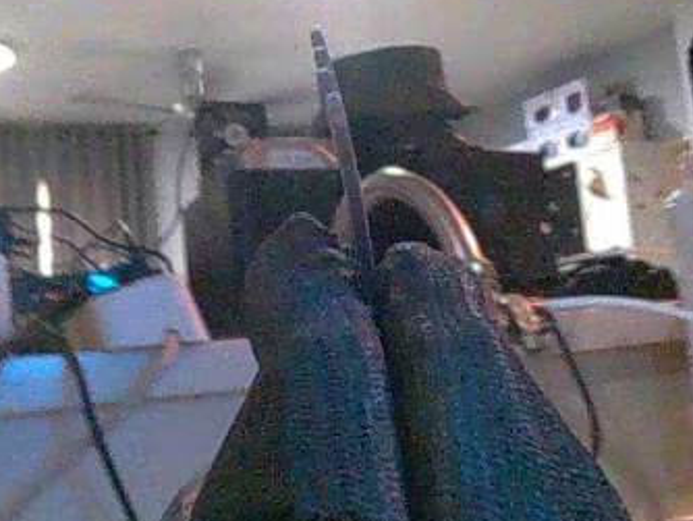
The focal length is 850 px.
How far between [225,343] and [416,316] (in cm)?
52.2

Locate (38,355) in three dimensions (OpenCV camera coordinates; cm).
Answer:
(-20.0, 6.2, 53.7)

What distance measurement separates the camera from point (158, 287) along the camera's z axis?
54.8 cm

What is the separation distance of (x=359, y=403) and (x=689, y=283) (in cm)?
69.3

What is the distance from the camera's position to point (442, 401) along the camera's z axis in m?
0.07

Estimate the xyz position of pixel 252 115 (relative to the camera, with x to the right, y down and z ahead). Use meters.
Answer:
(-0.098, -0.149, 0.865)

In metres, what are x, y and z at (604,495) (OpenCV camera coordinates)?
(0.020, 0.018, 0.065)

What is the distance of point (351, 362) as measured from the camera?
0.233 ft

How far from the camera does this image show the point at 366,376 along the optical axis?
0.07 meters

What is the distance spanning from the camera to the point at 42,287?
1.916 ft

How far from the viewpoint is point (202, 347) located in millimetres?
582

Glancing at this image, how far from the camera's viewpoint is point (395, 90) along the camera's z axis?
2.747 feet

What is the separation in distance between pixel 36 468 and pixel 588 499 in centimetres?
52.0

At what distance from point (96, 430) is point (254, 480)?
0.45 meters

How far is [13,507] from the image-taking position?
517 mm

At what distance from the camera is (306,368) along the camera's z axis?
70 mm
